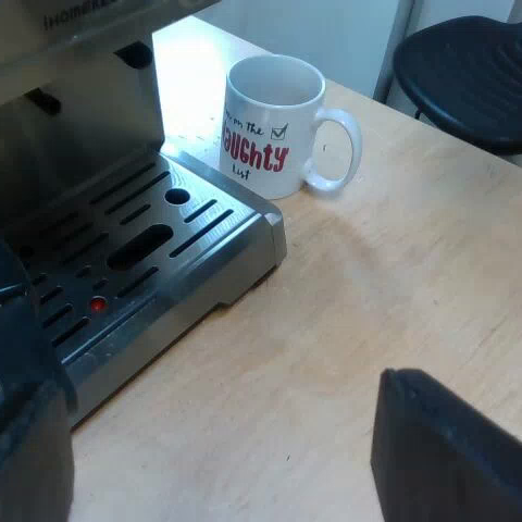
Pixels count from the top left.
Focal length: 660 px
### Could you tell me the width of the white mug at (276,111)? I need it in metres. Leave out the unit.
0.109

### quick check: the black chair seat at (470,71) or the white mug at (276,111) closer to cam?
white mug

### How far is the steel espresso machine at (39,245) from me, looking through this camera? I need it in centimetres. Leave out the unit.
44.1

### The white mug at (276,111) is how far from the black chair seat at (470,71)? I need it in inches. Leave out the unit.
22.0

